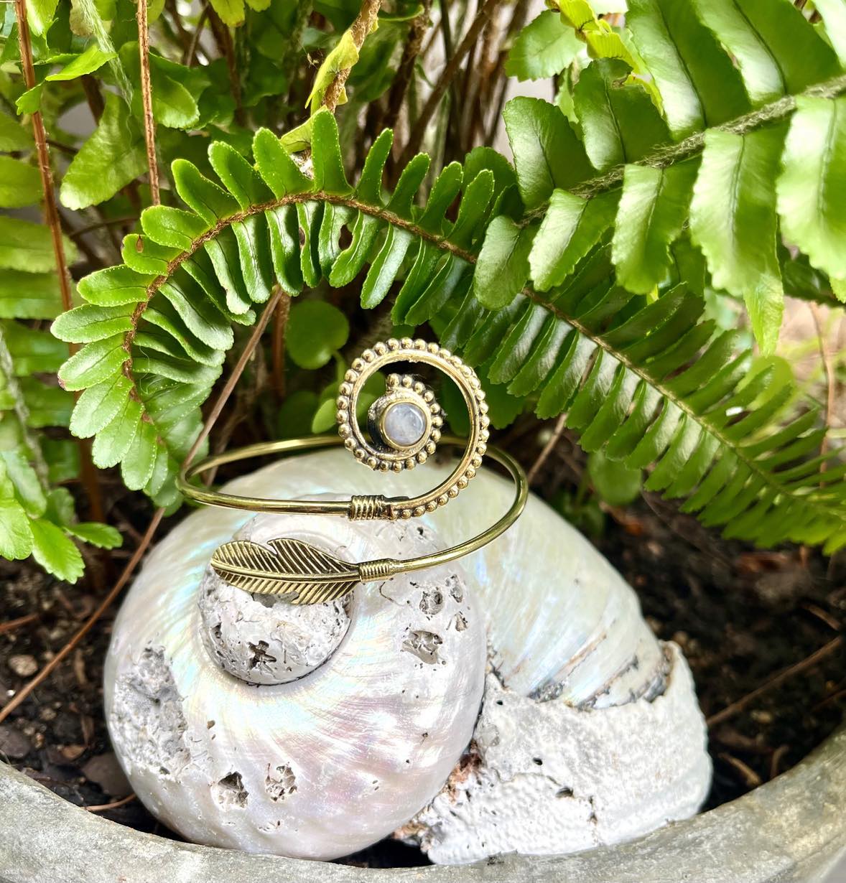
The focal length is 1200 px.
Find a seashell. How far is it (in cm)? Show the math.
Pixel: (530, 689)
Opposite edges: (110, 667), (698, 711)
Size in pixels = sqrt((698 - 110)^2 + (711 - 667)^2) = 590 px
Physical size: about 12.8 cm
Depth = focal length * physical size / size in pixels = 1200 * 12.8 / 590 = 26.0 cm
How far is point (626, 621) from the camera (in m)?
0.283
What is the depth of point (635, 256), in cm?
21.7
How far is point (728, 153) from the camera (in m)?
0.212
